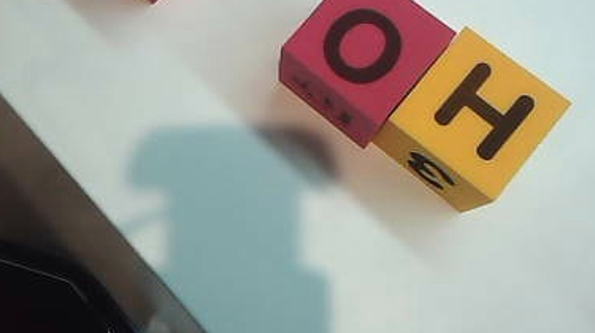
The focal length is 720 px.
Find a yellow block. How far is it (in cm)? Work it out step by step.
Location: (478, 111)
Opposite edges: (424, 181), (516, 64)
Size in pixels = √((516 − 424)² + (181 − 64)²) = 149 px
True size ≈ 6.2 cm
Distance = focal length × true size / size in pixels = 720 × 6.2 / 149 = 30.0 cm
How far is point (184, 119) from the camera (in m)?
0.334
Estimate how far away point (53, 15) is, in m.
0.351
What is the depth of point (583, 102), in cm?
33.0
